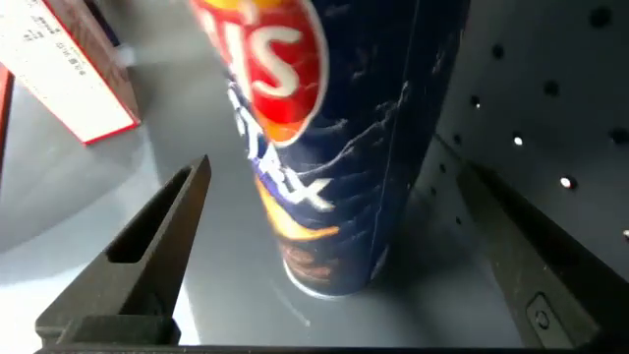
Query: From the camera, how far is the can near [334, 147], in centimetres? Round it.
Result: That's 8 cm.
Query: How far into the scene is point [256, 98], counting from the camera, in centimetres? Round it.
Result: Somewhere near 8 cm.
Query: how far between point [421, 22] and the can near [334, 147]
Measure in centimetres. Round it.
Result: My estimate is 4 cm.
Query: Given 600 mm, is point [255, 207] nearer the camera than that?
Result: Yes.
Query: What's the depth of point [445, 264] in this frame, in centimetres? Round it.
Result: It's about 20 cm away.
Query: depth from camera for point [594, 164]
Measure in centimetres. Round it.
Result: The depth is 11 cm.
